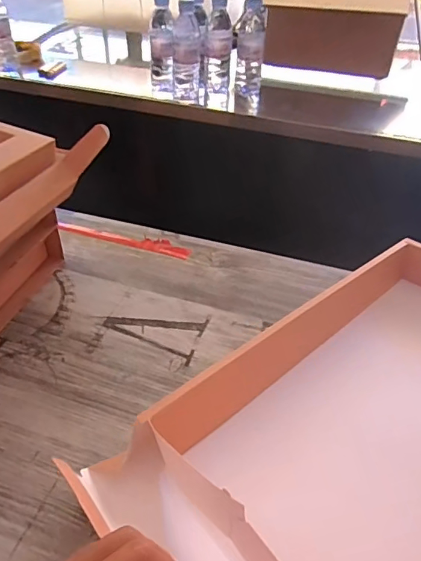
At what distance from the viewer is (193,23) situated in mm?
952

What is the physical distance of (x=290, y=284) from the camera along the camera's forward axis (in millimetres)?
705

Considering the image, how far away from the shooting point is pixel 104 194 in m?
1.42

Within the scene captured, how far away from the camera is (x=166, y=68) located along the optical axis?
1027 mm

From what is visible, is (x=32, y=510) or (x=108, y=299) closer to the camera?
(x=32, y=510)

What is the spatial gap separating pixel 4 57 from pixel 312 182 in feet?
2.66

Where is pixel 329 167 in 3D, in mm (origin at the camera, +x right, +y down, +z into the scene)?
(268, -256, 1066)

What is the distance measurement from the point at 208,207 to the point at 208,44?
0.42 meters

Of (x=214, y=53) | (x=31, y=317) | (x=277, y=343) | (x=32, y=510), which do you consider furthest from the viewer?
(x=214, y=53)

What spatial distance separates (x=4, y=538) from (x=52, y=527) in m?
0.04

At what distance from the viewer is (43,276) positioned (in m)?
0.70

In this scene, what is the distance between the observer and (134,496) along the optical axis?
1.416 ft

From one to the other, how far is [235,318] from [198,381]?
0.574ft

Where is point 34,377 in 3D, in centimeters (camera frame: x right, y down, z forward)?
(-21.6, 11.8, 55.5)

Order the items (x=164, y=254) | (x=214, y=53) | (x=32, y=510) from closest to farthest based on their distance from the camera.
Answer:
(x=32, y=510), (x=164, y=254), (x=214, y=53)

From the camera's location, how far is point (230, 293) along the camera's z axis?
67.7 centimetres

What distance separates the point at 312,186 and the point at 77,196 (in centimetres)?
69.7

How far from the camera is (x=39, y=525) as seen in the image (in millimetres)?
424

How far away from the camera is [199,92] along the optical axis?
1068 mm

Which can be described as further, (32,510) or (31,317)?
(31,317)

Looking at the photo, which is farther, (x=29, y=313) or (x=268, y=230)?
(x=268, y=230)

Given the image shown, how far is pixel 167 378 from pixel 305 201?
2.378 feet

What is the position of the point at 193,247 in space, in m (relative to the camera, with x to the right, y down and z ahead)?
(-0.029, -0.054, 0.768)
